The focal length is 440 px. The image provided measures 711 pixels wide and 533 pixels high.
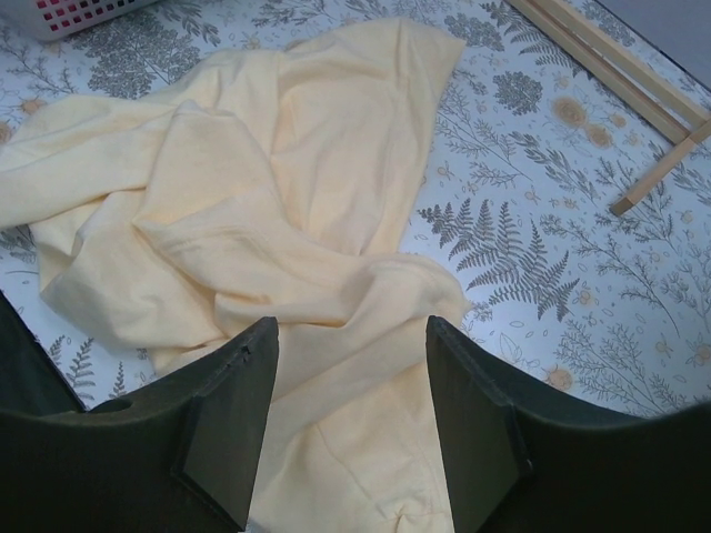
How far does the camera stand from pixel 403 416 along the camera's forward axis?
11.72 inches

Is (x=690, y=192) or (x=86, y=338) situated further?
(x=690, y=192)

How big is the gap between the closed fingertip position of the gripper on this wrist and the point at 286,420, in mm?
134

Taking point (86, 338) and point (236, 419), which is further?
point (86, 338)

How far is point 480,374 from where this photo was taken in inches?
3.67

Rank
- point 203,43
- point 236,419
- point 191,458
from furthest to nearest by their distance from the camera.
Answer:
point 203,43 → point 236,419 → point 191,458

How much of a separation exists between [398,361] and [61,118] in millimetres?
308

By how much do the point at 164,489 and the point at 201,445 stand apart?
0.045 feet

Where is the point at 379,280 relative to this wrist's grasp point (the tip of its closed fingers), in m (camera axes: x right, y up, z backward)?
(0.016, 0.014, -0.118)

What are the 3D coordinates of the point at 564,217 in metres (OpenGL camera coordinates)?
(0.201, 0.052, -0.417)

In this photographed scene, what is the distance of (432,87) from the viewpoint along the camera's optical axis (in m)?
0.43

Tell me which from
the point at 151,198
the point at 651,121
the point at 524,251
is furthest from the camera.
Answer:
the point at 651,121

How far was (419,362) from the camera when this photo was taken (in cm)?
29.6

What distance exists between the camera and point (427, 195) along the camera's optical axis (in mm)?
402

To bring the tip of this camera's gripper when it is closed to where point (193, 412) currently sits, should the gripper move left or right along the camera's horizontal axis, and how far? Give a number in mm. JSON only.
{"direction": "left", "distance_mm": 26}

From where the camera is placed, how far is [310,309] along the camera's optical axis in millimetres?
278

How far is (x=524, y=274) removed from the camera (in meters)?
0.39

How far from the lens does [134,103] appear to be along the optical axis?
13.21 inches

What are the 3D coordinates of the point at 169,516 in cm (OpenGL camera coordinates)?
(-3.0, -4.0, -7.0)

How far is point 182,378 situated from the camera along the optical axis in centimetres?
9.1

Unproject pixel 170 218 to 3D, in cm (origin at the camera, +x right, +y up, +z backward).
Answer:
(-12.9, 3.7, -30.4)

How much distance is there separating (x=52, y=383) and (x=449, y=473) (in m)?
0.30

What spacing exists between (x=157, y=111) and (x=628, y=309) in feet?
1.43

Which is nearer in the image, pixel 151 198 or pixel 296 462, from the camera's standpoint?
pixel 296 462

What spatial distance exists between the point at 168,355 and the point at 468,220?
10.75 inches

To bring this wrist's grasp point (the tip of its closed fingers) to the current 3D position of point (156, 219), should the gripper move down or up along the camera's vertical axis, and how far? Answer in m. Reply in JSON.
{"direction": "up", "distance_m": 0.055}

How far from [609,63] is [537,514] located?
1.823 feet
